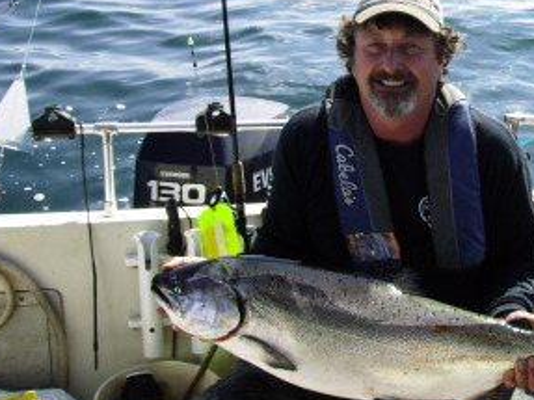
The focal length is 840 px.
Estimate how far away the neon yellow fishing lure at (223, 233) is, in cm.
395.3
